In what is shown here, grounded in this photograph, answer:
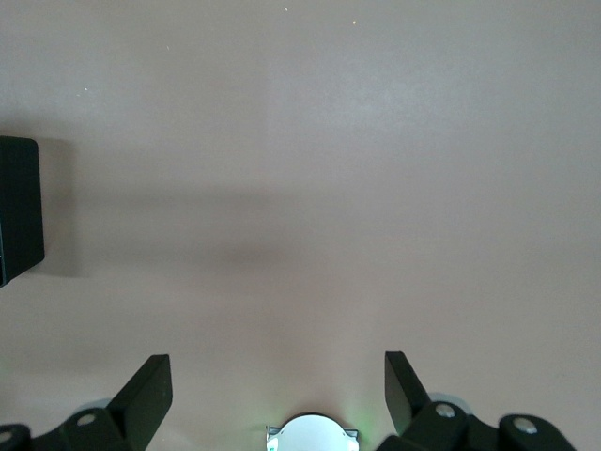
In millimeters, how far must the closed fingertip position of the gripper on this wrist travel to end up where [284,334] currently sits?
557

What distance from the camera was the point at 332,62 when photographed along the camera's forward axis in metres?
0.579

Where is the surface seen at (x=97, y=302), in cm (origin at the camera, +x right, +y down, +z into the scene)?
(-39.8, 14.5, 69.7)

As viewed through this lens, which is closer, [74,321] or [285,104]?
[285,104]

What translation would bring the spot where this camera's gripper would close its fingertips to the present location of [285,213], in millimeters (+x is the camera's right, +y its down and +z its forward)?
(-19, -83, 478)

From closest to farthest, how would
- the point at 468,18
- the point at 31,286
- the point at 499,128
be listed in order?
the point at 468,18, the point at 499,128, the point at 31,286

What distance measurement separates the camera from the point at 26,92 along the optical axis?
1.987 ft

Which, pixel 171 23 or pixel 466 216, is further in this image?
pixel 466 216

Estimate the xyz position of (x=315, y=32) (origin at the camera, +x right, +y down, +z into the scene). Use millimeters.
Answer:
(19, -307, 569)

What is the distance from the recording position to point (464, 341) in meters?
0.690

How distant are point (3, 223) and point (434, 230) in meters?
0.700

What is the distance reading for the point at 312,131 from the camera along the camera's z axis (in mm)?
606

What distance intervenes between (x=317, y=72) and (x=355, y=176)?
0.586 ft

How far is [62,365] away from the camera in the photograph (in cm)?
73.4

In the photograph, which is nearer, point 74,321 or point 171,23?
point 171,23

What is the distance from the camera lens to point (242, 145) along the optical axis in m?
0.616

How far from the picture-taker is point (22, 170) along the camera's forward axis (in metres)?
0.585

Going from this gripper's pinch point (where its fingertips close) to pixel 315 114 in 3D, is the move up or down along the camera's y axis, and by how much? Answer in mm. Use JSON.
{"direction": "up", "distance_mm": 246}

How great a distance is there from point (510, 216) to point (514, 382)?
339 millimetres

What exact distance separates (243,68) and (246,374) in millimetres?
569

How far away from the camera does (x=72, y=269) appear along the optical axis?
0.682 m

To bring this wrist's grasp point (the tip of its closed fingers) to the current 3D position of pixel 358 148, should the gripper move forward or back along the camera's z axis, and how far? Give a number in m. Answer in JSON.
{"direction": "forward", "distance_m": 0.447}

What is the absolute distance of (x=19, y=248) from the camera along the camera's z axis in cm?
59.8

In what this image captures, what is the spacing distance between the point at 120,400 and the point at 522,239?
2.263 feet

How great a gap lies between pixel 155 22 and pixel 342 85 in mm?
314

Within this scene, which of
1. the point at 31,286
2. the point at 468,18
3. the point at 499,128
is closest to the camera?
the point at 468,18

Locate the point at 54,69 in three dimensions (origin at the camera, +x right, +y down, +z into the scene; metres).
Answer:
(-0.410, -0.260, 0.595)
